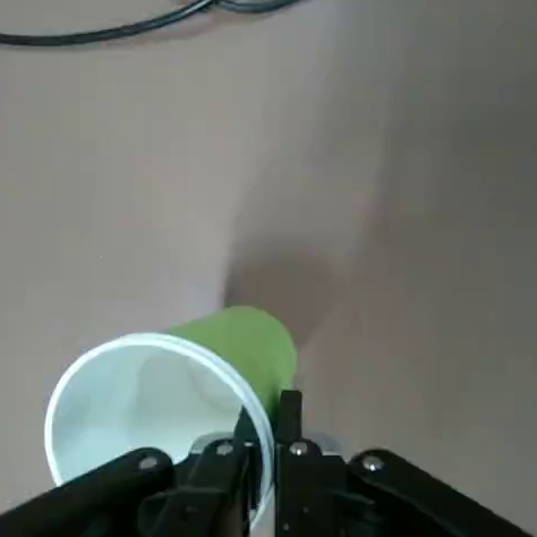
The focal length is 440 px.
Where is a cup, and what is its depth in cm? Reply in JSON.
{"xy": [172, 389], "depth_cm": 18.9}
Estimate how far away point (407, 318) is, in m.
0.245
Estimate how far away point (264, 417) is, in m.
0.125
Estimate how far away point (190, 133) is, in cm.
25.0
